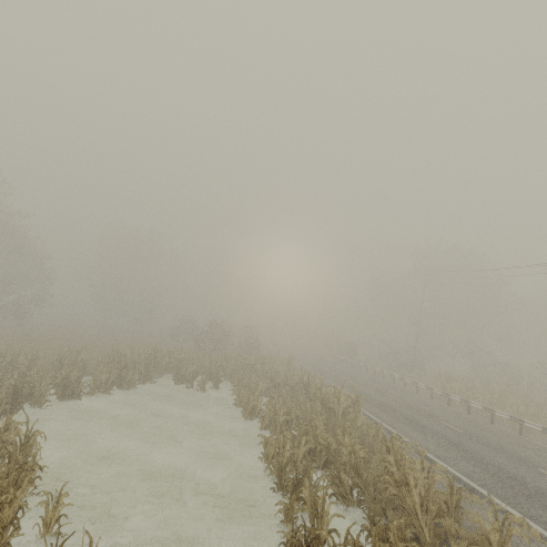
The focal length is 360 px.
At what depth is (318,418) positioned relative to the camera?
45.2ft

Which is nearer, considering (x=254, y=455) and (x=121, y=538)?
(x=121, y=538)

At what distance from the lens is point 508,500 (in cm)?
1071

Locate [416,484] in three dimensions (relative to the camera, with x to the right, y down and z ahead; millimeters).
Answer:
(3419, 5042, 8810)

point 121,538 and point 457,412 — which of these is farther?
point 457,412

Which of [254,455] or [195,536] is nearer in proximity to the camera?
[195,536]

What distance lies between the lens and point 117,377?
1994cm

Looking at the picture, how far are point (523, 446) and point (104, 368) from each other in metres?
20.9

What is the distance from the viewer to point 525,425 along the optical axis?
18.7 m

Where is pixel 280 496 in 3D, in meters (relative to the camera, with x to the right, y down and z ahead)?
(0.18, 6.34, 10.41)

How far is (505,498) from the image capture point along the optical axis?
10834 mm

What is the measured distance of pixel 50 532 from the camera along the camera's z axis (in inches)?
292

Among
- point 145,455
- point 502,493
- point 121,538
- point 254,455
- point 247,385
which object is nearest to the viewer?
point 121,538

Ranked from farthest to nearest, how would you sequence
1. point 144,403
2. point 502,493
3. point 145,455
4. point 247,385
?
point 247,385 > point 144,403 > point 145,455 > point 502,493

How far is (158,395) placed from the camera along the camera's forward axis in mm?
21278

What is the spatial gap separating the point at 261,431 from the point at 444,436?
8.24m

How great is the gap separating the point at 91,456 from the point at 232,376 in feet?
44.4
